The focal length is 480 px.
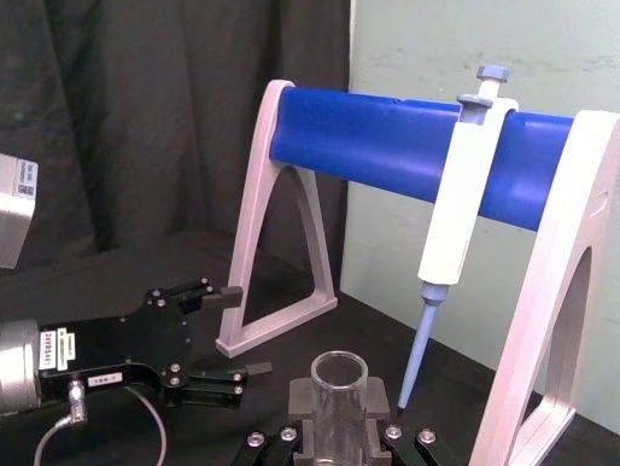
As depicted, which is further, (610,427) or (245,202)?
(610,427)

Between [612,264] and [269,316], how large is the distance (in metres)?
0.481

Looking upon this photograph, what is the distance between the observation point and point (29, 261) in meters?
0.680

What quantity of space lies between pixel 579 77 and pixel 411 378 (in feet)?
1.661

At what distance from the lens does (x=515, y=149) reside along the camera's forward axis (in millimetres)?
298

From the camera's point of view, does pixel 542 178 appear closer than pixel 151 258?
Yes

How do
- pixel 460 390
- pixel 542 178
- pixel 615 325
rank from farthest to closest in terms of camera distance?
pixel 615 325, pixel 460 390, pixel 542 178

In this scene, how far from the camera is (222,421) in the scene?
0.414m

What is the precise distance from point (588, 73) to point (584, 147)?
1.432 ft

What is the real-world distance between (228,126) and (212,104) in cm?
4.5

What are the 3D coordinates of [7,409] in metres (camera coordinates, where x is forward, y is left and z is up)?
(0.283, 0.185, -0.108)

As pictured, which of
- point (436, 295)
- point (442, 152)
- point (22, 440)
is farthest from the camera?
point (22, 440)

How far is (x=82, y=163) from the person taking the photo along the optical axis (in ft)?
2.269

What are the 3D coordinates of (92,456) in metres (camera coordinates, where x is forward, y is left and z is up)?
(0.371, 0.174, -0.179)

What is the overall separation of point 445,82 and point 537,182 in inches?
20.81

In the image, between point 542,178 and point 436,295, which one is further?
point 436,295

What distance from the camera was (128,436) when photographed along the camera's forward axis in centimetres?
39.2

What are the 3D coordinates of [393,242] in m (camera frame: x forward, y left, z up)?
(0.946, -0.166, -0.018)

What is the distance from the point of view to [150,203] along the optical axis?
77.6 cm

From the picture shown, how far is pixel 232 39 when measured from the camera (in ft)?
2.463

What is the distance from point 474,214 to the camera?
296mm

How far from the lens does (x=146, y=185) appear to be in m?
0.761

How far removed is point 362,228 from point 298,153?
58.0 centimetres
